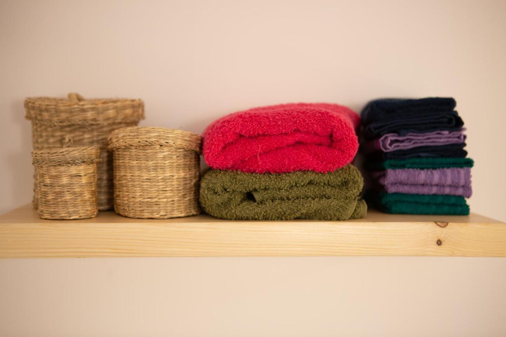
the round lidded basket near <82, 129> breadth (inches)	8.3
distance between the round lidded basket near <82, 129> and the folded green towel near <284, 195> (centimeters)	36.9
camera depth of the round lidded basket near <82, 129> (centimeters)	90.3
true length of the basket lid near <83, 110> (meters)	0.203
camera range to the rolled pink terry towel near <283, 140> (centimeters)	83.7
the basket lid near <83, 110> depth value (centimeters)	88.8
